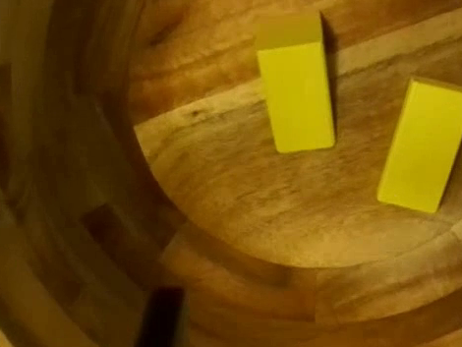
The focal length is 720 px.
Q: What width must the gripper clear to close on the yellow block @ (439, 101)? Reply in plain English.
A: My estimate is 0.030 m.
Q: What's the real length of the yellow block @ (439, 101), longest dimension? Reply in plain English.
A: Roughly 0.061 m at its longest.
